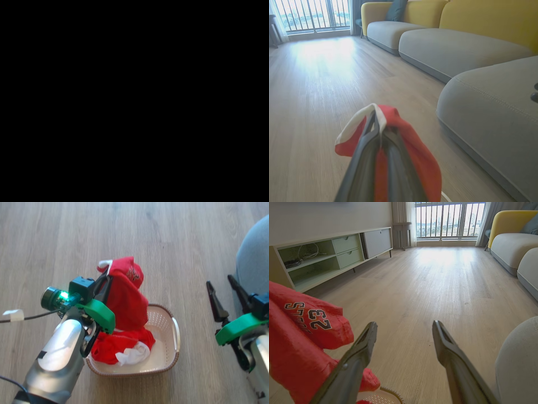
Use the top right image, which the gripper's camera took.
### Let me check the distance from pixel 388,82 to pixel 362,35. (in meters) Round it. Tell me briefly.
The distance separating pixel 388,82 and pixel 362,35 is roughly 2.3 m.

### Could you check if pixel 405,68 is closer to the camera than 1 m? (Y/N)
N

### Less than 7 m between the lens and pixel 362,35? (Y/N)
Y

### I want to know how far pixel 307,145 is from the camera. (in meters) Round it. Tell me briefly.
Pixel 307,145 appears at a camera distance of 0.7 m.

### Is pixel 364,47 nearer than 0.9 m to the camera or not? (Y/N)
N

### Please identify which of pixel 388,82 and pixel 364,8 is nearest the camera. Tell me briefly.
Checking pixel 388,82 against pixel 364,8, the one with less depth is pixel 388,82.

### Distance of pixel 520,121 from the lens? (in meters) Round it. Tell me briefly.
In this image, the depth of pixel 520,121 is roughly 0.4 m.

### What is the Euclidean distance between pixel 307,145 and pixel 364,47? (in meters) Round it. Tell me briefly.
Straight-line distance, pixel 307,145 to pixel 364,47: 2.0 m.

